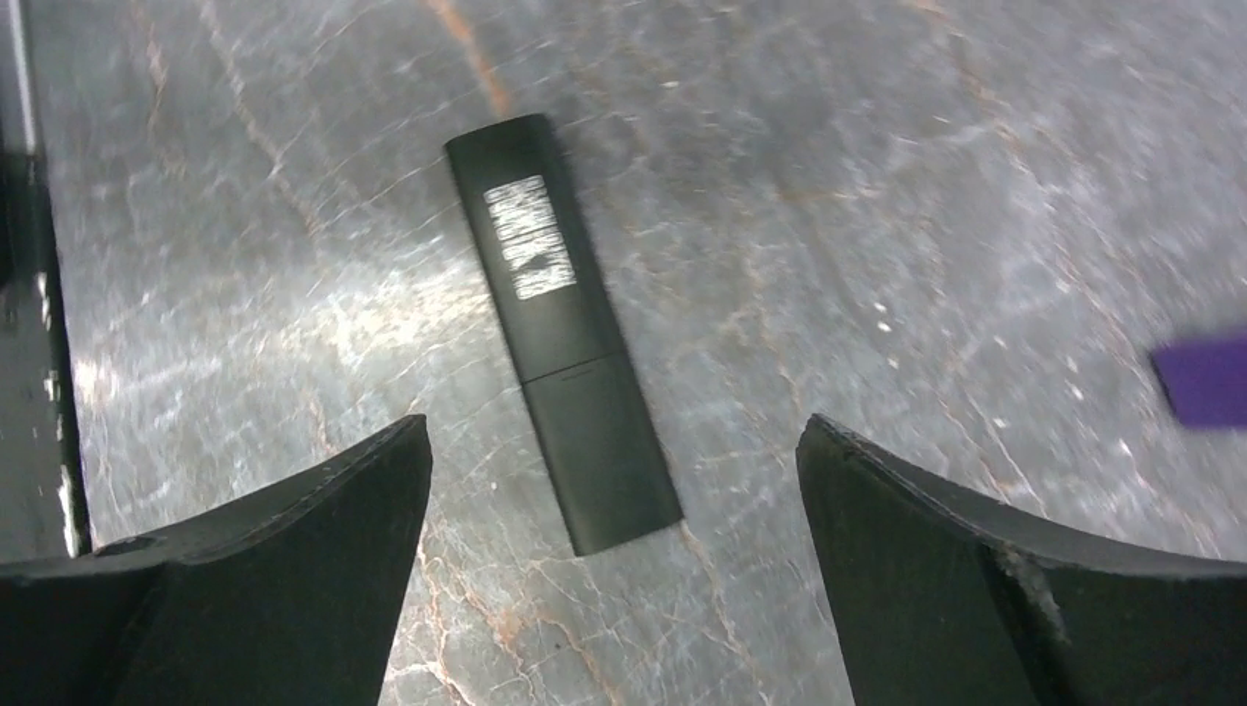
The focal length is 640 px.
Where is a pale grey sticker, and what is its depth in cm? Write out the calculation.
Position in the image: (521, 212)
Opposite edges: (512, 183), (548, 292)
Size in the image = √((548 - 512)² + (292 - 183)²) = 115 px
Real size ≈ 4.0 cm
Distance from the camera = focal length · real size / size in the image = 640 · 4.0 / 115 = 22.3 cm
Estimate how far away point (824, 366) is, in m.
0.233
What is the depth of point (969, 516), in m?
0.086
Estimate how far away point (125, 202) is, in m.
0.228
